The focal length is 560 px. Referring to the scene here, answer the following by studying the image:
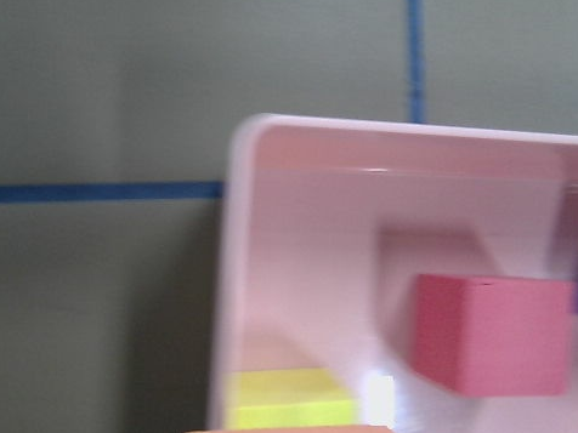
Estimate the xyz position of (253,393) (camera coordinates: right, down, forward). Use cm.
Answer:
(-1.9, 9.3, 29.3)

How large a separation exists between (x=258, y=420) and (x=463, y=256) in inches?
6.73

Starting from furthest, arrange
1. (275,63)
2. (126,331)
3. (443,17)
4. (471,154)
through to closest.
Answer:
(443,17)
(275,63)
(126,331)
(471,154)

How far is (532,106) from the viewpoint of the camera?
378 mm

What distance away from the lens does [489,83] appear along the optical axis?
0.371 metres

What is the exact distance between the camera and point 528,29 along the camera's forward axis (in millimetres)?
378

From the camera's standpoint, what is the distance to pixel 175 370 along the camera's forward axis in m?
0.319

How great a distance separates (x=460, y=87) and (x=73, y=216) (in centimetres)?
24.8

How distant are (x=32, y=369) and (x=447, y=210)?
0.262 m

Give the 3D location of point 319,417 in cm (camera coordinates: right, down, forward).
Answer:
(1.6, 10.1, 28.0)

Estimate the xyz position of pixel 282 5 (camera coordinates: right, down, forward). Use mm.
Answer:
(-4, -124, 338)

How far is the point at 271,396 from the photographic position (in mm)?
289

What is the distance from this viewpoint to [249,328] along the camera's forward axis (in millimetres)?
329

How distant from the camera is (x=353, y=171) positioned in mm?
345

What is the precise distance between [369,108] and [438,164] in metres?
0.058

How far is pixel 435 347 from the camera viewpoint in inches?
12.55

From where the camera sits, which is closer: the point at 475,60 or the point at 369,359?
the point at 369,359

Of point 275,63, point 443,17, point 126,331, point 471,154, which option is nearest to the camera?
point 471,154

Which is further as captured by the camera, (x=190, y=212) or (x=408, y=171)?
(x=408, y=171)

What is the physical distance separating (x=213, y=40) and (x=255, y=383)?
0.197 m

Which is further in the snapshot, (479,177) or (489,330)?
(479,177)

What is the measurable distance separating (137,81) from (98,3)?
1.87 inches

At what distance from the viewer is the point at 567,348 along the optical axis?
0.309 metres
